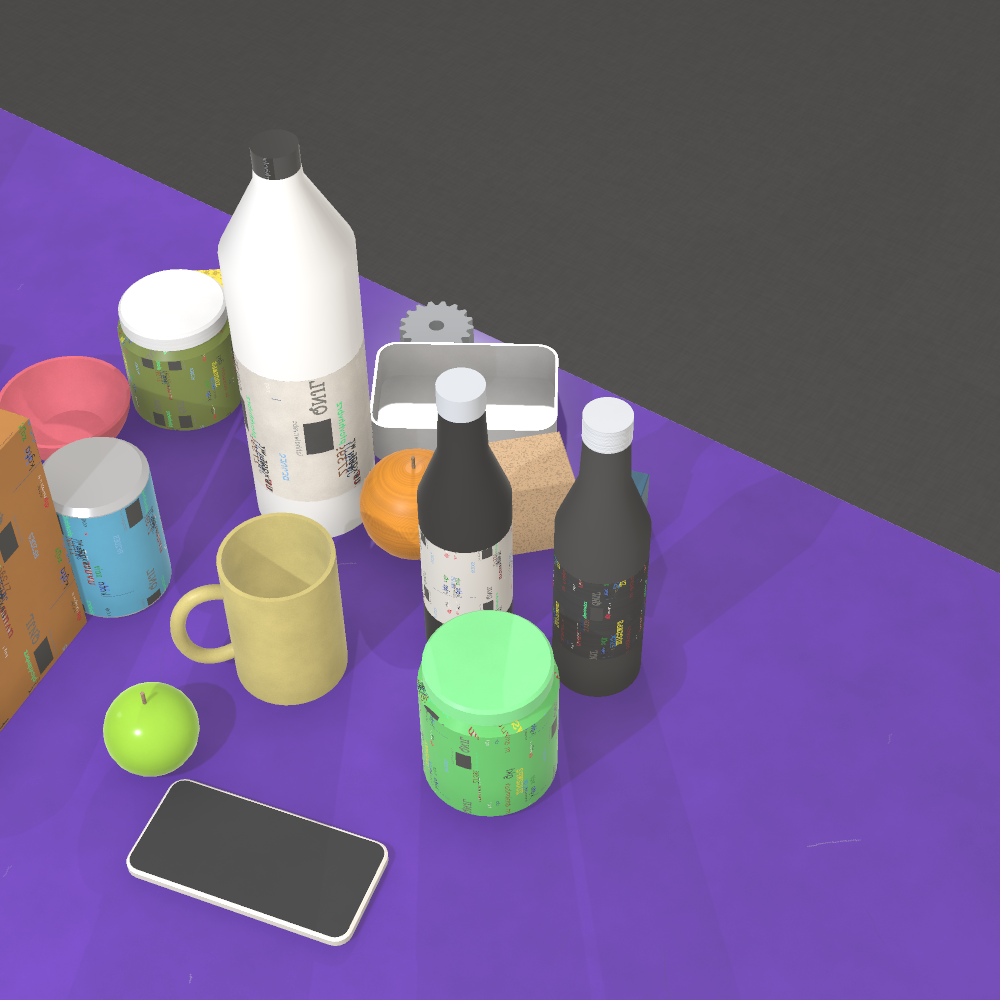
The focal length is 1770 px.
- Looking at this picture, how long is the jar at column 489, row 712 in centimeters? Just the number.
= 13.0
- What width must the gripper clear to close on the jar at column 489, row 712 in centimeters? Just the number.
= 8.3
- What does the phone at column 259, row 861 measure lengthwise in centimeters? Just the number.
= 15.0
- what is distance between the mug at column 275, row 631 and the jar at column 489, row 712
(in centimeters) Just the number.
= 16.4
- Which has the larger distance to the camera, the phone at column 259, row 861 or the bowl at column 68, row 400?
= bowl
